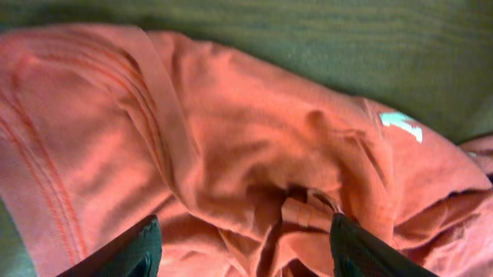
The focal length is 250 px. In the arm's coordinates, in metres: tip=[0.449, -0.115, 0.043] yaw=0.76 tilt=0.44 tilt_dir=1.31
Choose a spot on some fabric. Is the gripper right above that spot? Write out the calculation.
Fabric: pixel (158, 125)
Spot straight below the gripper: (222, 193)
Gap right in the picture ≈ -0.027 m
Gap up in the picture ≈ 0.034 m
Picture right, in the arm's axes = (cos(yaw), sin(yaw)) = (cos(0.76), sin(0.76)) = (0.725, 0.689)
Picture up, in the arm's axes = (-sin(yaw), cos(yaw)) = (-0.689, 0.725)
Move = gap right × picture right + gap up × picture up = -0.027 × (0.725, 0.689) + 0.034 × (-0.689, 0.725) = (-0.043, 0.006) m
New position = tip + move = (0.449, -0.115) + (-0.043, 0.006) = (0.406, -0.109) m
Distance to move = √((-0.043)² + 0.006²) = 0.043 m
Lined up (within 0.02 m)? 0.043 ≥ 0.02, so no
